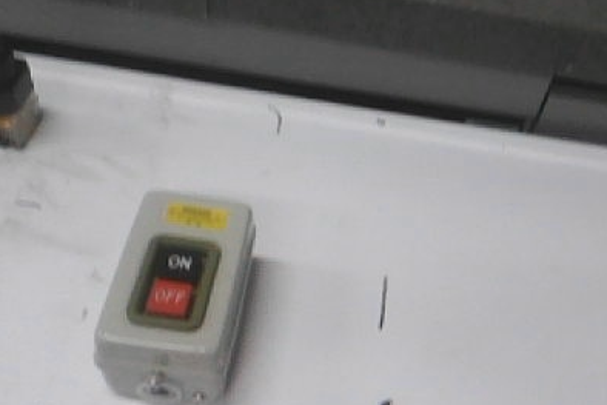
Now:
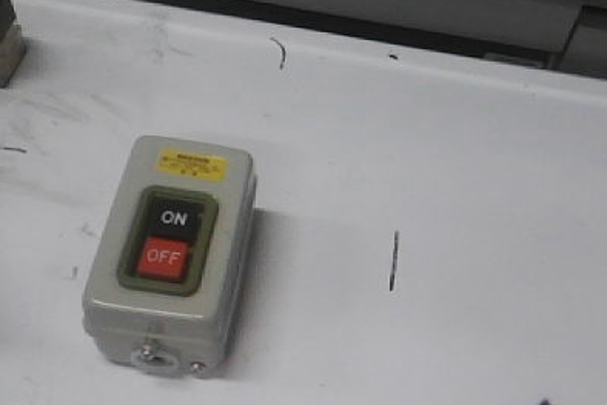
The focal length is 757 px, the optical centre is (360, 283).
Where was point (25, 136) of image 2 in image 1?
[40, 193]
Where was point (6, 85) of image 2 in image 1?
[23, 148]
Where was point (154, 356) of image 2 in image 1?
[159, 388]
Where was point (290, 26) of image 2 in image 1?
[286, 97]
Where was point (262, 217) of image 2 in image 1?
[260, 264]
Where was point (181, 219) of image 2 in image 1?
[186, 264]
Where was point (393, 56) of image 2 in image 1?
[381, 122]
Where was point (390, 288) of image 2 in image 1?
[379, 327]
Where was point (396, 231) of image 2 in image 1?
[385, 276]
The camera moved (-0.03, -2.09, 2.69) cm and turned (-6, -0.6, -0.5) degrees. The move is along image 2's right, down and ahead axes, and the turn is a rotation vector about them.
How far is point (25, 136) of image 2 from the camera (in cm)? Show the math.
Same point in image 1: (40, 193)
Lens distortion: small
Without the rotation = (40, 193) rotated by (6, 0.6, 0.5) degrees = (45, 109)
Shift in y = 109 − 136 = -27 px
Pixels from centre = 109 − 283 = -174 px
Depth = (focal length × move down − pixels from centre × move ahead) / shift = (757 × (-2.09) − (-174) × 2.69) / (-27) = (-1582.13 − (-468.06)) / (-27) = -1114.07 / (-27) = 41.3 cm
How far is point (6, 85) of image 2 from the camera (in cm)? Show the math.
Same point in image 1: (23, 148)
Lens distortion: small
Without the rotation = (23, 148) rotated by (6, 0.6, 0.5) degrees = (26, 62)
Shift in y = 62 − 85 = -23 px
Pixels from centre = 62 − 283 = -221 px
Depth = (focal length × move down − pixels from centre × move ahead) / shift = (757 × (-2.09) − (-221) × 2.69) / (-23) = (-1582.13 − (-594.49)) / (-23) = -987.64 / (-23) = 42.9 cm
